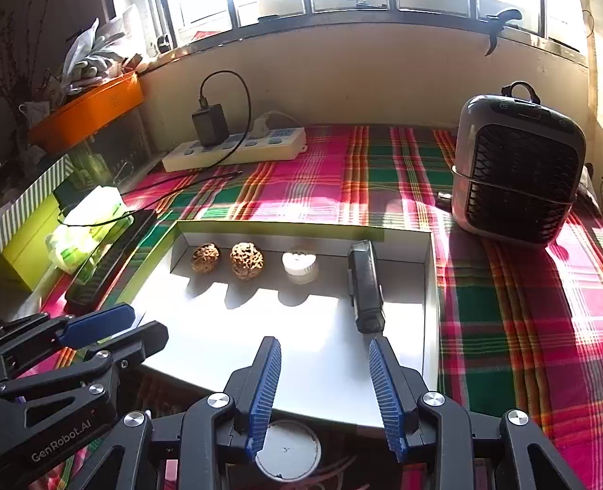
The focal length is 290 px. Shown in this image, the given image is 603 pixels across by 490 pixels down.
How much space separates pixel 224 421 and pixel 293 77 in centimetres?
52.5

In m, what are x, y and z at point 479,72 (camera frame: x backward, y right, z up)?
(-0.358, 0.291, 0.304)

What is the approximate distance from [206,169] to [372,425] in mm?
436

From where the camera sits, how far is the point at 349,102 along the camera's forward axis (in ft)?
1.542

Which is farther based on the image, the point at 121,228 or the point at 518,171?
the point at 121,228

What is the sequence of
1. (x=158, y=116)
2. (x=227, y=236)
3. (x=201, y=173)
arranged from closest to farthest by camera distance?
1. (x=227, y=236)
2. (x=201, y=173)
3. (x=158, y=116)

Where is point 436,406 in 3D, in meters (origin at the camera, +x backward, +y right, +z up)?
(-0.067, 0.038, -0.046)

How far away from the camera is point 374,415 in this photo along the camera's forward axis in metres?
0.146

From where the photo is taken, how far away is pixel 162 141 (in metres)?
0.588

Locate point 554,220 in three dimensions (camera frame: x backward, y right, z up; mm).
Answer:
(-178, 216, 28)

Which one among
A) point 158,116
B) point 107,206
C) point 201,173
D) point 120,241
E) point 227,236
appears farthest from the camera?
point 158,116

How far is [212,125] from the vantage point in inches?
16.95

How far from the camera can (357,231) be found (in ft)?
0.737

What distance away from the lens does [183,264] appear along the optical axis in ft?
0.908

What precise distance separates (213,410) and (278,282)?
168 mm

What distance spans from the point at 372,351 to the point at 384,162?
0.319m

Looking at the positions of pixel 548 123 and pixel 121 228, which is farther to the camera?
pixel 121 228

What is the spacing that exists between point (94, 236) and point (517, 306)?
1.618ft

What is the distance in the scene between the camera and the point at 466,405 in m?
0.137

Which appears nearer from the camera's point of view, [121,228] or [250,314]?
[250,314]

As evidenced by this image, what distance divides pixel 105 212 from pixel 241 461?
1.320ft

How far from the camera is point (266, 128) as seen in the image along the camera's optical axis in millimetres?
445

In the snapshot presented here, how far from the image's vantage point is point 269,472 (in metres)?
0.108
